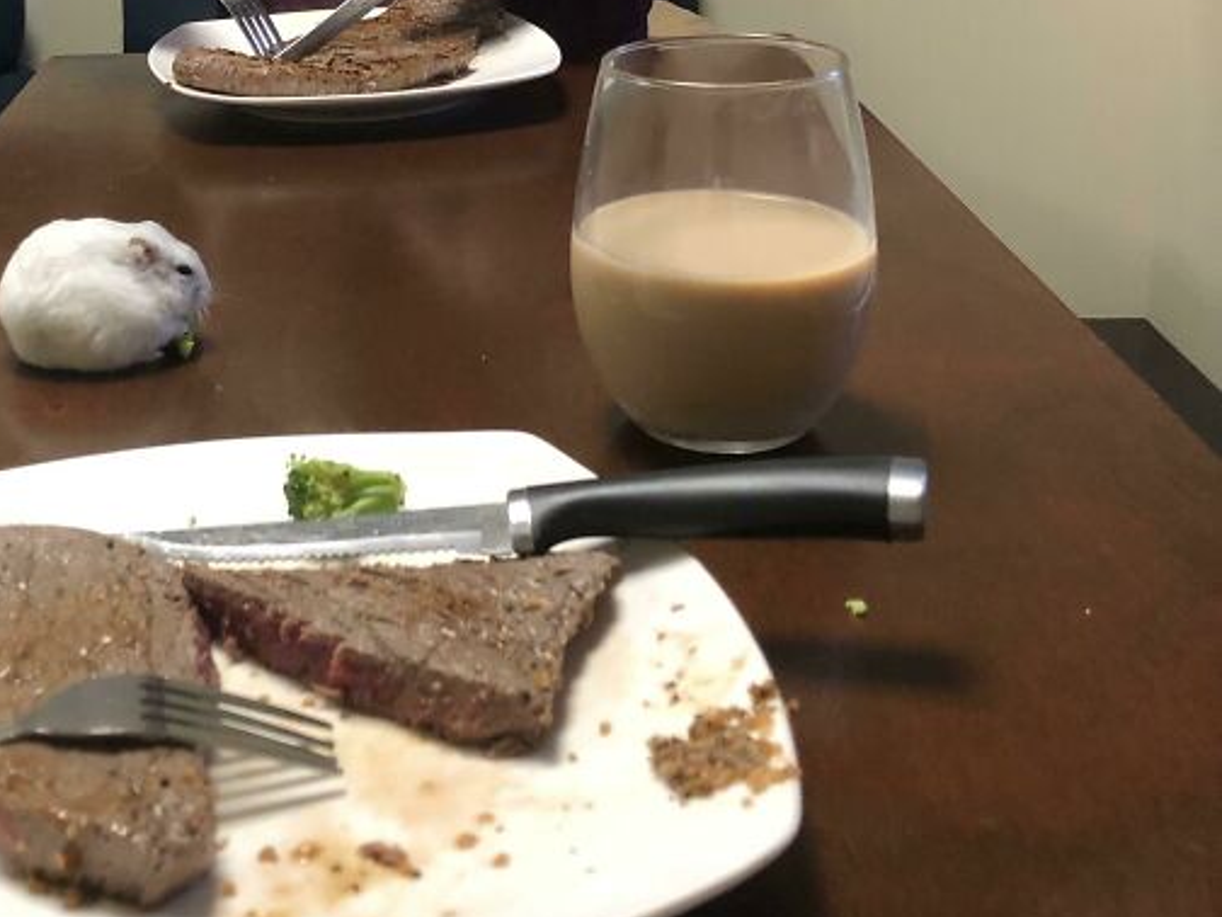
**The cooked steak slice near 418,634 — depth?**
Approximately 63.0cm.

**Can you tell whether the creamy beige drink is broader than 10cm?**
Nope.

**The steak knife near 597,515 to the stemless wine glass near 726,236, how far?**
Approximately 13.1cm.

**What does the stemless wine glass measure across?**
Approximately 9.0cm.

**How far away from the viewer does the steak knife near 597,515 sit?**
Approximately 67.2cm.

**Tell me how long the steak knife near 597,515 is, end to end.**
Approximately 21.3cm.

**how far the cooked steak slice near 418,634 from the creamy beige drink near 721,311**
Approximately 16.7cm.

